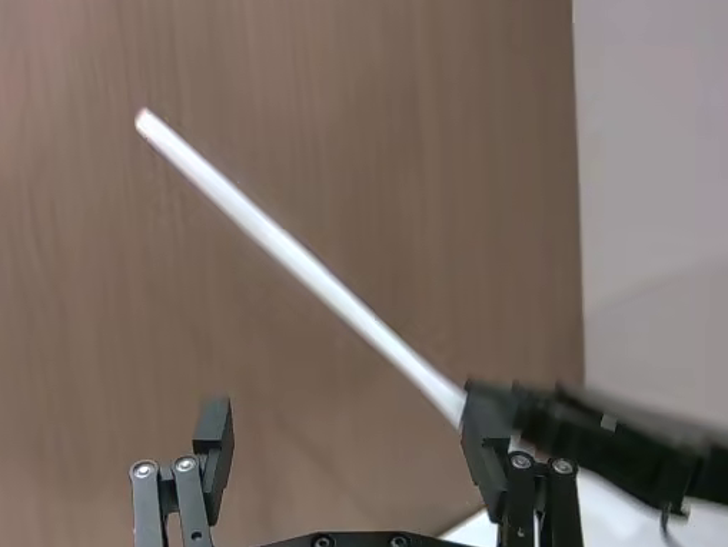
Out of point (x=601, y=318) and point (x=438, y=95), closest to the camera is point (x=438, y=95).
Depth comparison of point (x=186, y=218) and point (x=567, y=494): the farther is point (x=186, y=218).
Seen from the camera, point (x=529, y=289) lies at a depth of 69.9 centimeters.
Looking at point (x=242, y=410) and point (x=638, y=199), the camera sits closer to point (x=242, y=410).
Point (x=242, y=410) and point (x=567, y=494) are 32.4 centimeters apart.
